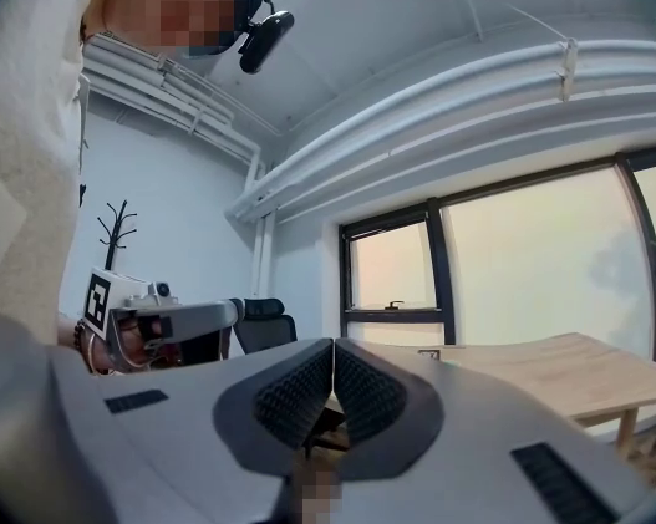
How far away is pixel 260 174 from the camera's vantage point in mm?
2049

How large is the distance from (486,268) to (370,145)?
116.7 cm

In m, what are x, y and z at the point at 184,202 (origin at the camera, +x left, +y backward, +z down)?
(1.531, -1.662, -0.603)

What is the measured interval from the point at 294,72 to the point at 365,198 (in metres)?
1.630

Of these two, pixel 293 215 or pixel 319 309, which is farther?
pixel 293 215

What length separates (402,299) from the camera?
57.98 inches

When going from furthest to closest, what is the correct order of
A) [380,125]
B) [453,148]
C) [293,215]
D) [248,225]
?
1. [248,225]
2. [293,215]
3. [453,148]
4. [380,125]

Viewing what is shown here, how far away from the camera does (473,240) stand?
115.2cm

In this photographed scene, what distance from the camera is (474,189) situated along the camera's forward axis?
111.2 centimetres

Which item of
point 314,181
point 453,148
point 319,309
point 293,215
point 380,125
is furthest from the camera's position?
point 293,215

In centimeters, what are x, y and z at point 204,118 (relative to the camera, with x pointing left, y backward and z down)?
(126.8, -138.3, -140.9)

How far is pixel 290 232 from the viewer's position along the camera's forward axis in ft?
6.591

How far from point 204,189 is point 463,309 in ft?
8.974

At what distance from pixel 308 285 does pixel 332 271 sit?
0.259 metres

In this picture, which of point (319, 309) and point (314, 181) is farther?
point (319, 309)

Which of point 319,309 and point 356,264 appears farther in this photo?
point 356,264

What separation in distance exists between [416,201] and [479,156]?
578 millimetres

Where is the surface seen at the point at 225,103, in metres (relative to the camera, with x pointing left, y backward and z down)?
(1.164, -1.521, -1.725)

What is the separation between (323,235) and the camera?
168.0 cm

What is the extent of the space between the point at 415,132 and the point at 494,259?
1.013m

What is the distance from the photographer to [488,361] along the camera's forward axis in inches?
22.84

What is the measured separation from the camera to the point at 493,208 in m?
1.060

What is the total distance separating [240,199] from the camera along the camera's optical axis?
68.48 inches
